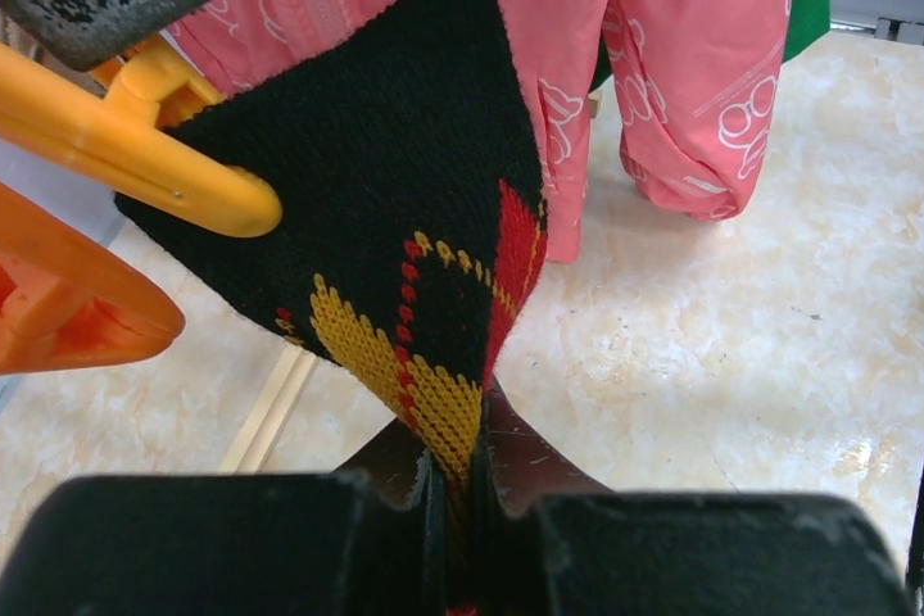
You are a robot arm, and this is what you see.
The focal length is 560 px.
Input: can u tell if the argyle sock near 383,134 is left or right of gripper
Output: Left.
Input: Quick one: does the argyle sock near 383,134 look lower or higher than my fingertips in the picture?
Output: Higher.
